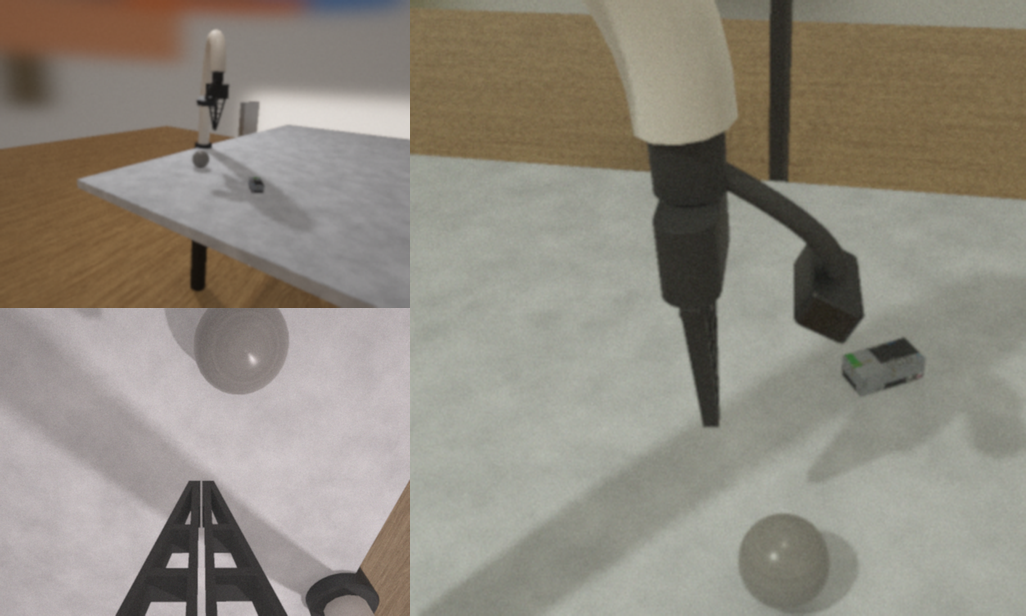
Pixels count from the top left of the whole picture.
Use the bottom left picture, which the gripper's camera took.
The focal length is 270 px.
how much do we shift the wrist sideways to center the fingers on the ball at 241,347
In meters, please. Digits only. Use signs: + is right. 0.024
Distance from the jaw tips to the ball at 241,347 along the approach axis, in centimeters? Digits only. 7.6
